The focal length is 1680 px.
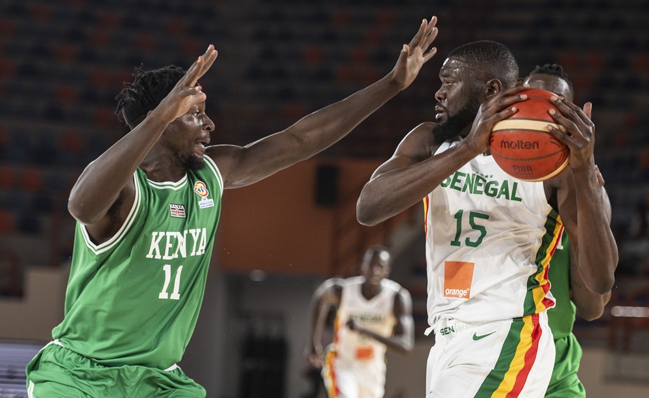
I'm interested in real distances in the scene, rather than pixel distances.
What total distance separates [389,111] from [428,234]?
18244 mm

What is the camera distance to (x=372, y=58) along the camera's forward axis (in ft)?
99.9

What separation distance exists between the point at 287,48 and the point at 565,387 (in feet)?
83.3

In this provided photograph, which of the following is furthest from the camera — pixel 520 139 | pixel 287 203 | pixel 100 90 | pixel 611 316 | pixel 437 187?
pixel 100 90

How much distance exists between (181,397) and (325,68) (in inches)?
958

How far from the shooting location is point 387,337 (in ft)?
50.5

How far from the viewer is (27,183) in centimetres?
2542

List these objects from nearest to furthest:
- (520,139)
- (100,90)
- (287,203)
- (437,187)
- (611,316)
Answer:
(520,139)
(437,187)
(611,316)
(287,203)
(100,90)

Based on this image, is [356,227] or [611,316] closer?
[611,316]

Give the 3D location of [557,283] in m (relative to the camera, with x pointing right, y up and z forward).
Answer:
(0.91, -0.33, 6.58)

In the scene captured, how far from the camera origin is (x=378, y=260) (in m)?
16.5

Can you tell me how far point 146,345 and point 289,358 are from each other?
17.3 metres

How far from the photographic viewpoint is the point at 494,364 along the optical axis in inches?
235

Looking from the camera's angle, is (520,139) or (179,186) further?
(179,186)

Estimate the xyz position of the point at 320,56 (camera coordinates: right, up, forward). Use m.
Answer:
(-0.08, 2.65, 31.14)

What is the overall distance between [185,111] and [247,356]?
57.6ft

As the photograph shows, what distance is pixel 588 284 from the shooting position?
5.96 meters

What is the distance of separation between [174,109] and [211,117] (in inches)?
704

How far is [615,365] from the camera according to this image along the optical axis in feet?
57.3

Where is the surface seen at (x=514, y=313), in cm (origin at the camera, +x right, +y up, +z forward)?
(69, -42, 608)

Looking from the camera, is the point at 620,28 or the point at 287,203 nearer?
the point at 287,203

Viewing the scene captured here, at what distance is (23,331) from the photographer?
20.1 meters

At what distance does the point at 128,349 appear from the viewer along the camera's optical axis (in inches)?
239
